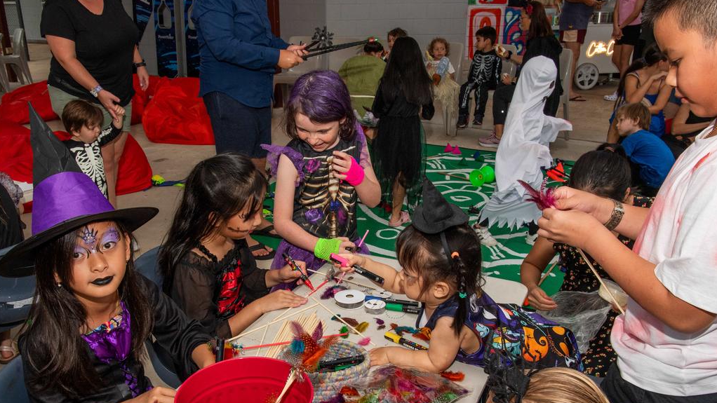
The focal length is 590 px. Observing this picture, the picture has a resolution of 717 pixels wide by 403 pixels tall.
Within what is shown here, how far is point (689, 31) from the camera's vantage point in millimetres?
1205

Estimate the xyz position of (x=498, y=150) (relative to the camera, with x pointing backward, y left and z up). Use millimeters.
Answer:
(-4798, -1114, 408)

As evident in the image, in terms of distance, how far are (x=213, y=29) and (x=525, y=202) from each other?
262 centimetres

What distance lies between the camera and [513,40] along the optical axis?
31.5 feet

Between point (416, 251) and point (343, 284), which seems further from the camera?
point (343, 284)

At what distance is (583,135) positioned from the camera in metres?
7.53

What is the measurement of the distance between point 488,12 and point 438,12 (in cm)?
81

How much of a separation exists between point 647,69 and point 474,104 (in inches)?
117

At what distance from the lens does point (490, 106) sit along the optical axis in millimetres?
9016

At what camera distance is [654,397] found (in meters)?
1.41

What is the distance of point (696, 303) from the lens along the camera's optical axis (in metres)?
1.19

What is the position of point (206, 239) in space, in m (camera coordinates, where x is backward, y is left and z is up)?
(-2.19, 0.57, -0.14)

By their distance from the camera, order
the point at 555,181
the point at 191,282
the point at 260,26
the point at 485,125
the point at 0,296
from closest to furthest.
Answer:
the point at 191,282
the point at 0,296
the point at 260,26
the point at 555,181
the point at 485,125

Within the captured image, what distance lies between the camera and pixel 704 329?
1.29 m

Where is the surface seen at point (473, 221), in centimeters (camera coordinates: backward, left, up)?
(-498, -95, -17)

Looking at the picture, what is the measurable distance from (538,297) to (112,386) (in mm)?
1617

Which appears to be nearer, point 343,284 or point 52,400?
point 52,400

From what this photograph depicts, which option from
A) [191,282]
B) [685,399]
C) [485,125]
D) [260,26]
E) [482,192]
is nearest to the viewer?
[685,399]

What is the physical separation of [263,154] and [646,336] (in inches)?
116

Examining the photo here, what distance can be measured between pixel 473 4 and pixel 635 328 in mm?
8510

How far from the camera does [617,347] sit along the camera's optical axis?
1.51m

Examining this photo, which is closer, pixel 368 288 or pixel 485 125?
pixel 368 288

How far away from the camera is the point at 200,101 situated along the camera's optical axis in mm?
7406
